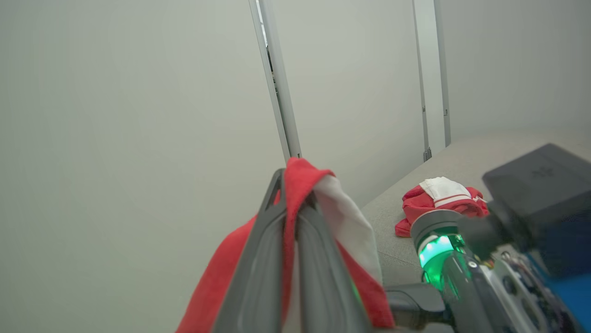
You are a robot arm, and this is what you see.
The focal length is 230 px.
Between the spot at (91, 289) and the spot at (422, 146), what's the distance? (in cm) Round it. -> Approx. 158 cm
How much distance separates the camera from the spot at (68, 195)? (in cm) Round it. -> Approx. 43 cm
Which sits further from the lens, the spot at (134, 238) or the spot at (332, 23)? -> The spot at (332, 23)
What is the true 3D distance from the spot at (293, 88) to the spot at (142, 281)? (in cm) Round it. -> Approx. 68 cm
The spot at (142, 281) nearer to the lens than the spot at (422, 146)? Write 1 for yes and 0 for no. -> 1
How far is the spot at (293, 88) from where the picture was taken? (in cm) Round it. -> Approx. 75 cm
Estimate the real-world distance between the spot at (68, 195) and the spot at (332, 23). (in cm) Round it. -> Approx. 92 cm
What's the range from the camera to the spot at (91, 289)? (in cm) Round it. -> Approx. 45 cm
